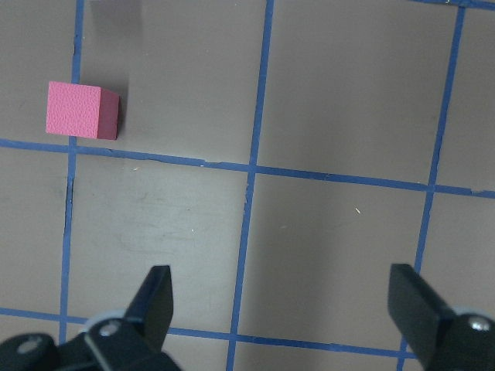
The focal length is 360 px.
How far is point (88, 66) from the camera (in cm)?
45.3
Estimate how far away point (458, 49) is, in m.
0.461
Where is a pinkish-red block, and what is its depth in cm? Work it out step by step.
Pixel: (81, 110)
Edges: (47, 107), (119, 115)
Size in pixels = sqrt((119 - 47)**2 + (115 - 107)**2) = 72 px
Actual size ~ 8.1 cm
Distance = focal length * actual size / size in pixels = 360 * 8.1 / 72 = 40.5 cm
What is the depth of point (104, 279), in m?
0.495
